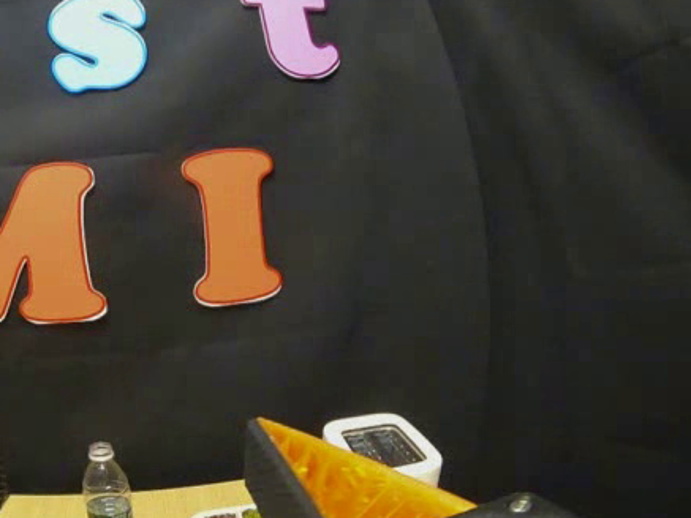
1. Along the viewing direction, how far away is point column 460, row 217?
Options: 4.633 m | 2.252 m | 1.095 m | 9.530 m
1.095 m
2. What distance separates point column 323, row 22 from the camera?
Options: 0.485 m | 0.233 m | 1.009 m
1.009 m
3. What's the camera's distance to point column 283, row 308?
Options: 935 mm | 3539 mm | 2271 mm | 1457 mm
935 mm
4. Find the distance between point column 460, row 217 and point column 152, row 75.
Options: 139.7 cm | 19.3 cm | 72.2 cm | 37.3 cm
72.2 cm
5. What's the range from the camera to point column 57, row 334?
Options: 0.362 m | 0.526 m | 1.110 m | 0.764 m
0.764 m
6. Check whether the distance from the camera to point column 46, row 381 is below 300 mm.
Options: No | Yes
No
